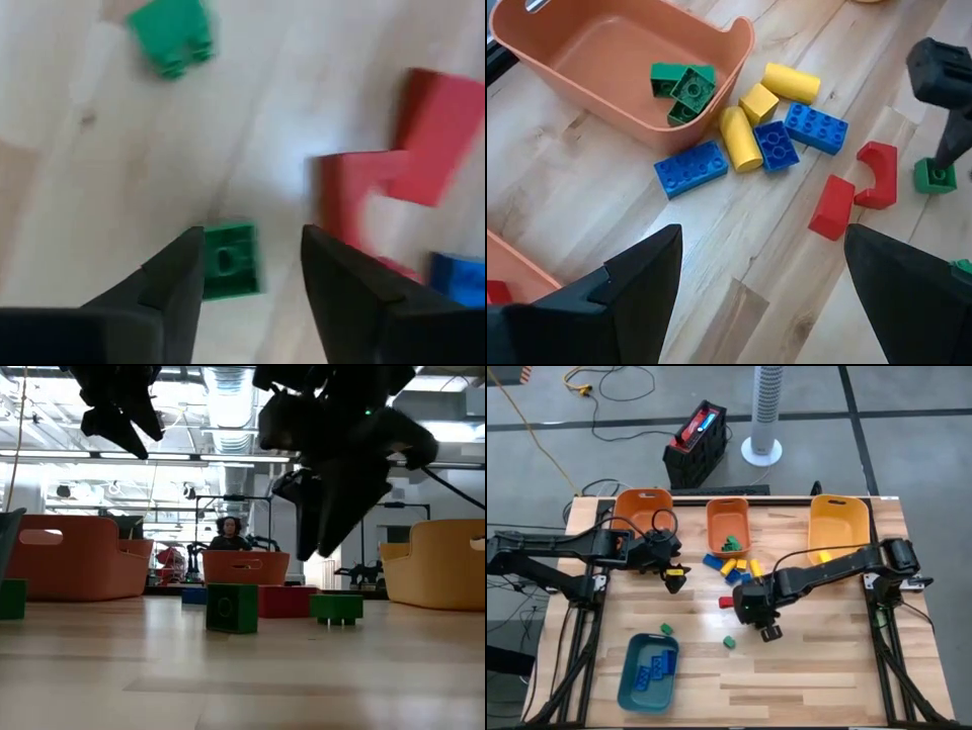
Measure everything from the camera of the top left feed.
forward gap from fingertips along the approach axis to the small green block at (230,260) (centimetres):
2.6
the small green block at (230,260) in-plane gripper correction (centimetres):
0.5 to the left; 2.4 down
